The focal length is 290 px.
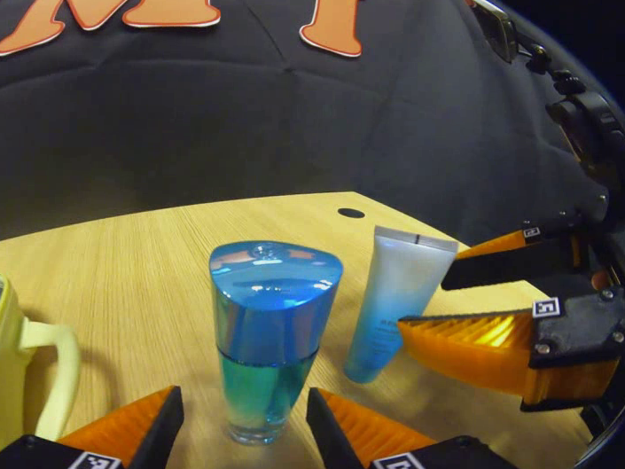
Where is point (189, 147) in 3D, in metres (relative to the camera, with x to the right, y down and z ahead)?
(-0.193, -0.171, 0.420)

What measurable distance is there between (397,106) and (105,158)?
0.614 metres

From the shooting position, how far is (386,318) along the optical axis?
0.539 ft

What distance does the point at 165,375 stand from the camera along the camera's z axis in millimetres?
171

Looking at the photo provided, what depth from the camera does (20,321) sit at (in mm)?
117

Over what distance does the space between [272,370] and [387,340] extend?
4.15 inches

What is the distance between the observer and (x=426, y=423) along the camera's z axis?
169 mm

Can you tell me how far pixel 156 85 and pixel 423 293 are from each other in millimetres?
450

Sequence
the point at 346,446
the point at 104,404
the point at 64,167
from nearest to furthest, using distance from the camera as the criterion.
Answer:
the point at 346,446, the point at 104,404, the point at 64,167

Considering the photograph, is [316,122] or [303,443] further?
[316,122]

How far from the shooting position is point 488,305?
1.175ft

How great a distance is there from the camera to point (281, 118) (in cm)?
49.6

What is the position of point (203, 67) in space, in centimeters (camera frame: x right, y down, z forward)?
(-14.8, -31.2, 35.7)

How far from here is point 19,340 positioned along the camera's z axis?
0.350 feet

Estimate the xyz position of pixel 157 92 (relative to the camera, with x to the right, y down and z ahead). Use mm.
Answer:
(-213, -259, 336)

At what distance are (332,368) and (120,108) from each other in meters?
0.466

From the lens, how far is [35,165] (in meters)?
0.262

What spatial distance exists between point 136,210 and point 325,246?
1.069 ft

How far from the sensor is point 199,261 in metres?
0.336

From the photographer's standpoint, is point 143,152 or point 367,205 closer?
point 143,152

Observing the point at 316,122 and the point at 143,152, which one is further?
the point at 316,122

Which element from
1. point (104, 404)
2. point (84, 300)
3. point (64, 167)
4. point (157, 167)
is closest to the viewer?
point (104, 404)

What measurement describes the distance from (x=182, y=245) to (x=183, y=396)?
0.256m
